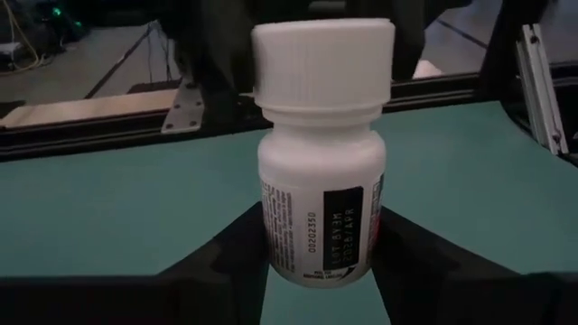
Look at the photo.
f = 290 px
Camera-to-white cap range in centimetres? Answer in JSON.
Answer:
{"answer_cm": 6.1}
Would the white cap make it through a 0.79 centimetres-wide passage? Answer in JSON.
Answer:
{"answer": false}
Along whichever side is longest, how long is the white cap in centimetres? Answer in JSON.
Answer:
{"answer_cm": 3.1}
